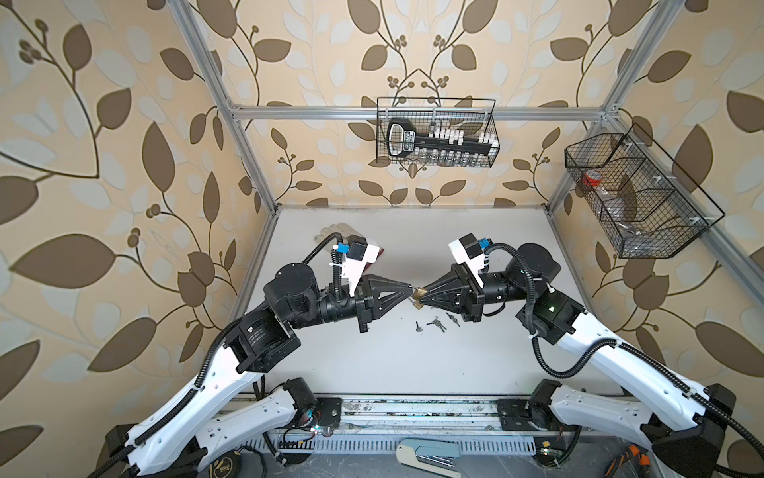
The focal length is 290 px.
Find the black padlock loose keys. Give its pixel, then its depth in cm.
(437, 323), 90.8 cm
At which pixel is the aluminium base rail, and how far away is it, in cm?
(371, 426), 73.9 cm
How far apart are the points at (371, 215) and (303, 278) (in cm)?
82.9
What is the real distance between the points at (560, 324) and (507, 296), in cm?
9.0
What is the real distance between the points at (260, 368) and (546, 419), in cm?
61.6
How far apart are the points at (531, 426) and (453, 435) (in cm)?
19.7
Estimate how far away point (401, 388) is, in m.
0.80
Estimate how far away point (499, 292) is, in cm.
51.7
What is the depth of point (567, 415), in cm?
60.4
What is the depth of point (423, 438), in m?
0.72
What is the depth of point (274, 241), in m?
1.14
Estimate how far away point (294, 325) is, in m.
0.46
